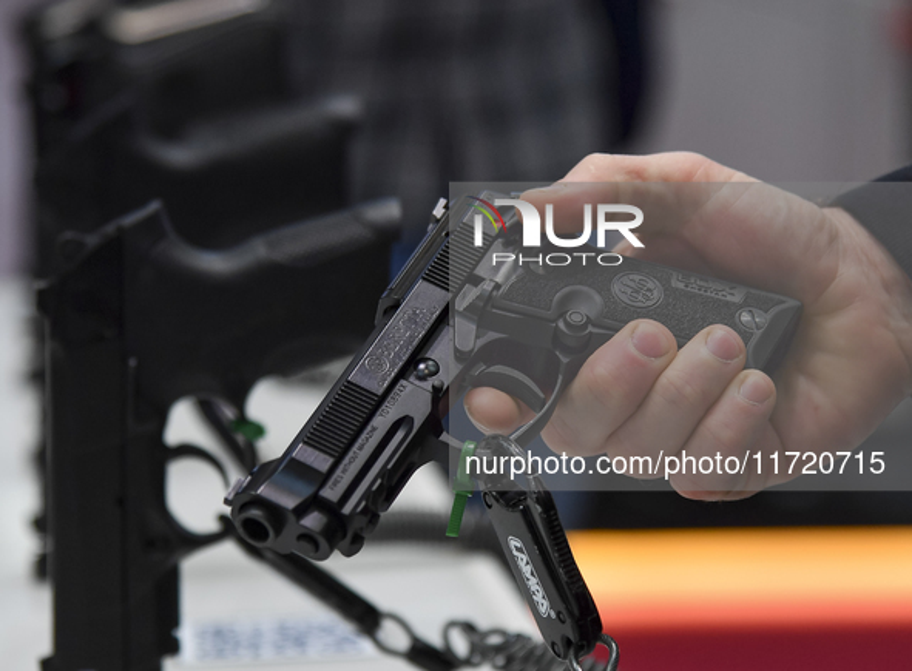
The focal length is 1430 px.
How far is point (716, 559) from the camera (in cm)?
71.1
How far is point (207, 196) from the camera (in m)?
0.837
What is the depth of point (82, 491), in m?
0.618
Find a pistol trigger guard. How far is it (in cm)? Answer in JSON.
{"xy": [175, 526], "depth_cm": 63.2}
